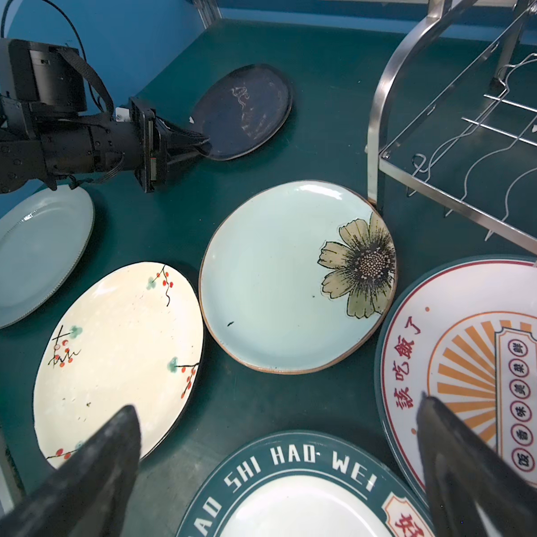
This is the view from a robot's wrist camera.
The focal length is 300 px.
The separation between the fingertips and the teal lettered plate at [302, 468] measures 17.1 centimetres.
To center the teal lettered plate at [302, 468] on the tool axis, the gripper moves 2.6 centimetres right and 15.4 centimetres down.
